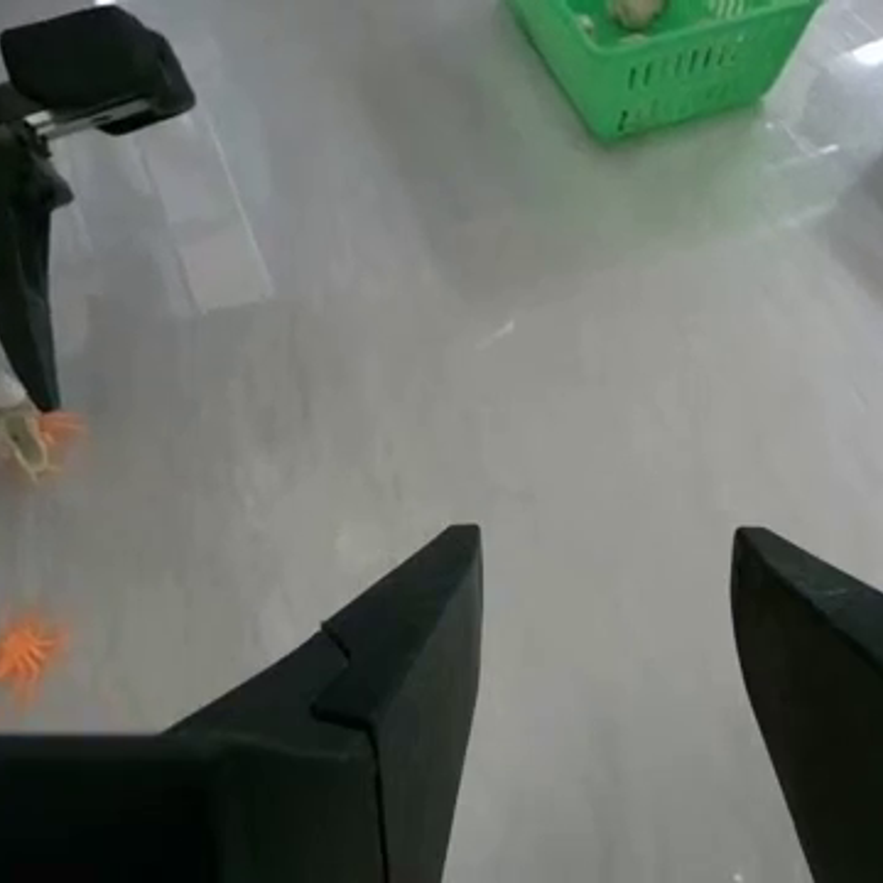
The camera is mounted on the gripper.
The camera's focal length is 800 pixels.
the tiny orange spider located at (x=18, y=658) fingertip range: 23 centimetres
